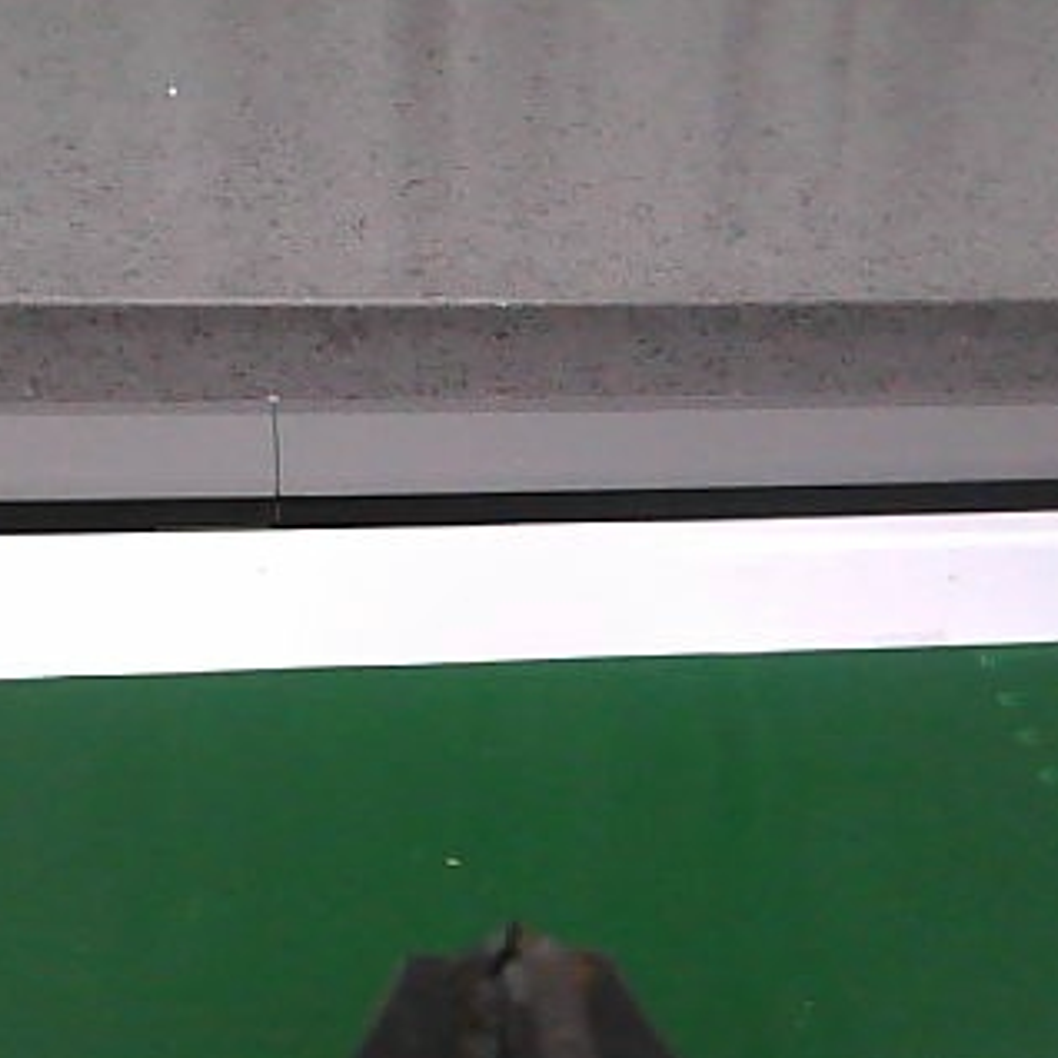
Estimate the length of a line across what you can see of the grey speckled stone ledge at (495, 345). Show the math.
Actual size ~ 3.5 cm
Edge pixels: (495, 309), (495, 402)
Size in pixels = 402 - 309 = 93 px
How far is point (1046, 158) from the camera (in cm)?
68.2
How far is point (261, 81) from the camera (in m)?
0.700
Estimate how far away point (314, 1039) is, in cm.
35.5
